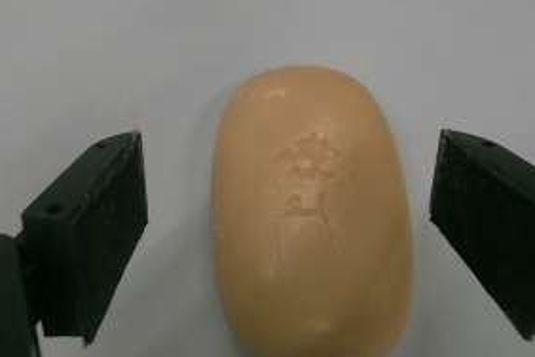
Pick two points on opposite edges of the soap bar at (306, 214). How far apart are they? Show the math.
Real span ≈ 5.4 cm
Opposite edges: (213, 220), (406, 208)
Apparent span = √((406 − 213)² + (220 − 208)²) = 193 px
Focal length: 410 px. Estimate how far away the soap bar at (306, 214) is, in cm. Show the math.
Depth = focal length × real span ÷ apparent span = 410 × 5.4 ÷ 193 = 11.5 cm
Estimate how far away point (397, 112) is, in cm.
15.0
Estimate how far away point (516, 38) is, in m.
0.161
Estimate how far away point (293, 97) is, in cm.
12.7
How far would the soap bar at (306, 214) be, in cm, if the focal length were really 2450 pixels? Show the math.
Depth = focal length × real span ÷ apparent span = 2450 × 5.4 ÷ 193 = 68.5 cm
